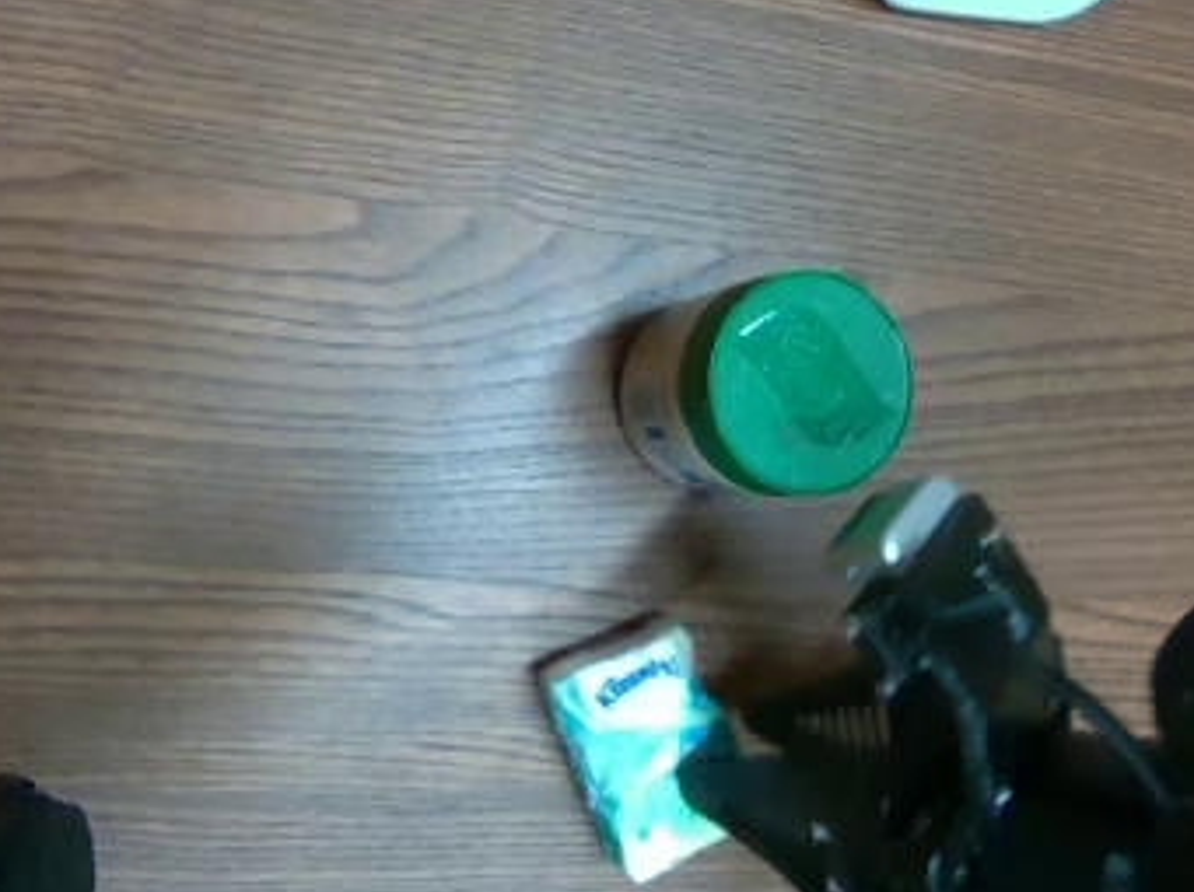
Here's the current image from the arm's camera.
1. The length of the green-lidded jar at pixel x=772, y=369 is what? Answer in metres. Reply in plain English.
0.093 m, roughly.
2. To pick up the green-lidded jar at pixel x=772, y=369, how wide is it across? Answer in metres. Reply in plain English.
Somewhere near 0.061 m.
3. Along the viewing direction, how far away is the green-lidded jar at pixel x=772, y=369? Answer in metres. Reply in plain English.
It's 0.321 m away.
